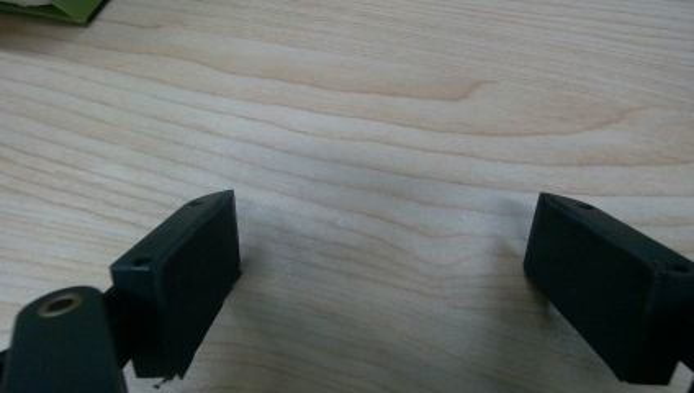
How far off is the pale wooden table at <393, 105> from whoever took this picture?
Roughly 12.8 centimetres from the viewpoint.

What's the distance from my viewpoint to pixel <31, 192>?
Roughly 11.2 centimetres from the viewpoint.

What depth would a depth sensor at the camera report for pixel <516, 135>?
I'd estimate 12.2 centimetres.

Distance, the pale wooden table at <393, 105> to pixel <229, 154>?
roughly 6.0 centimetres

